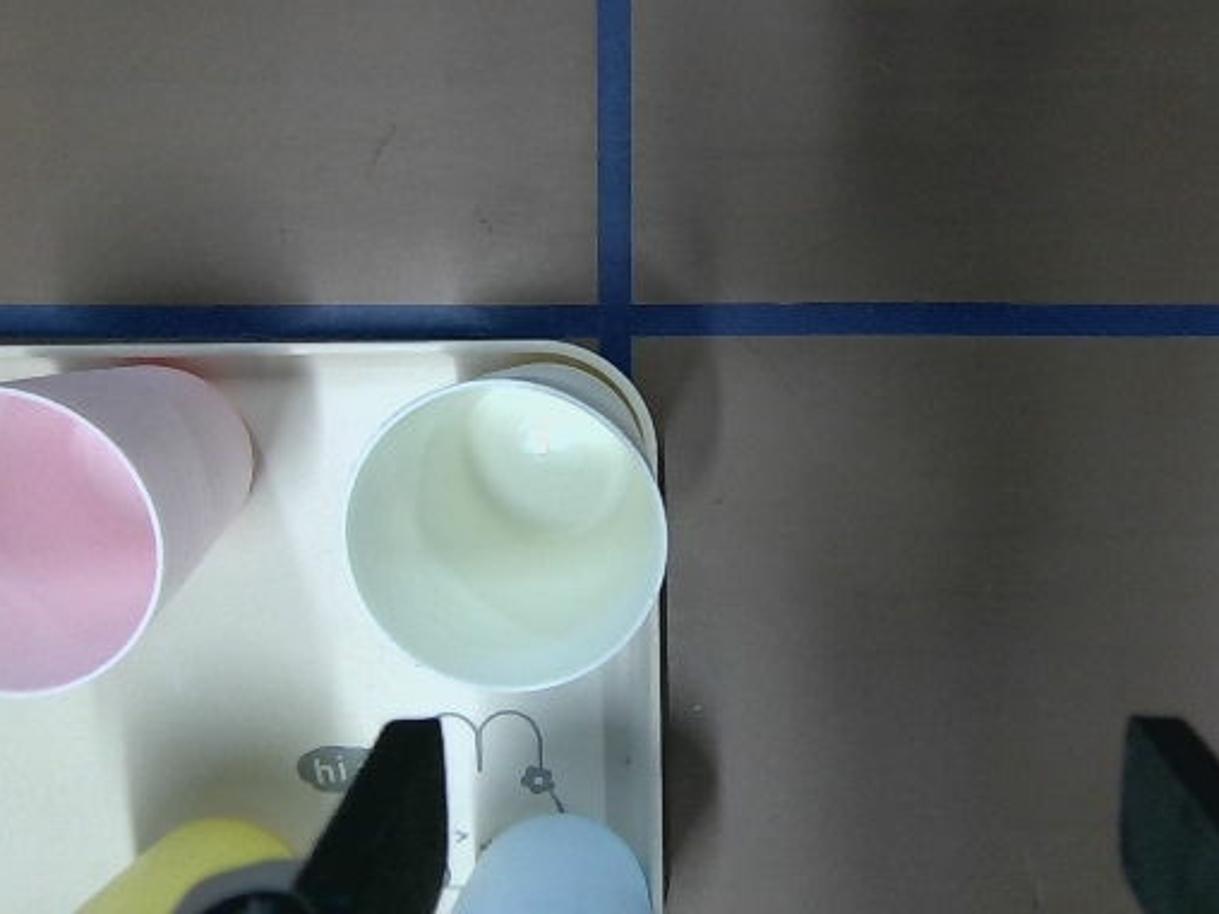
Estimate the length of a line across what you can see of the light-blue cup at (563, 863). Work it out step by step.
True span ≈ 4.8 cm
Endpoints: (478, 863), (637, 863)
Span in pixels = 637 - 478 = 159 px
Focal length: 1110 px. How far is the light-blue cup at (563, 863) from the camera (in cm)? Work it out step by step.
Depth = focal length · true span / span in pixels = 1110 · 4.8 / 159 = 33.5 cm
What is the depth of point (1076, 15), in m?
0.327
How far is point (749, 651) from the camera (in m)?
0.356
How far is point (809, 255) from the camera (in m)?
0.337
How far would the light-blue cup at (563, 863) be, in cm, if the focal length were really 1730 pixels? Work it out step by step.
Depth = focal length · true span / span in pixels = 1730 · 4.8 / 159 = 52.2 cm
